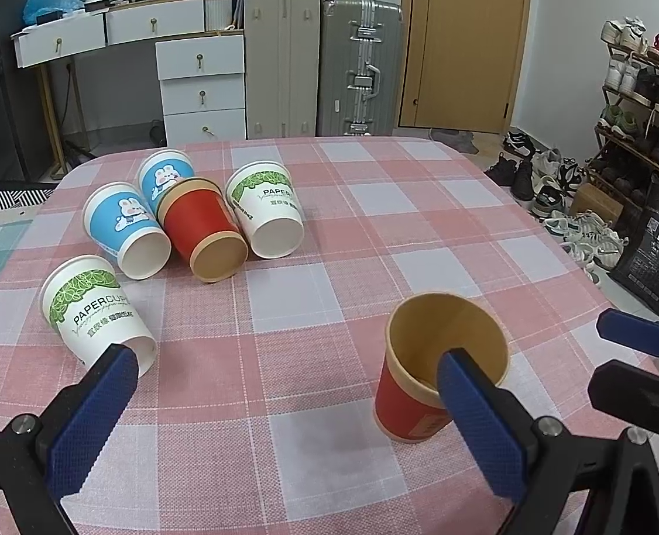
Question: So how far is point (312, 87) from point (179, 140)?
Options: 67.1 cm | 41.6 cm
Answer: 67.1 cm

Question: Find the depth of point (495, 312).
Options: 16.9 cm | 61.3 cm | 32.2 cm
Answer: 32.2 cm

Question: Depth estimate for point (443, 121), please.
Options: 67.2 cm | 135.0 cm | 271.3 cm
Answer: 271.3 cm

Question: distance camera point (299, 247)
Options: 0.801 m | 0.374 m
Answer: 0.374 m

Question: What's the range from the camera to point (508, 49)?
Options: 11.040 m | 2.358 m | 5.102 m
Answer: 2.358 m

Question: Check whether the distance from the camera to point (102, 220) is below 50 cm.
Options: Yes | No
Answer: Yes

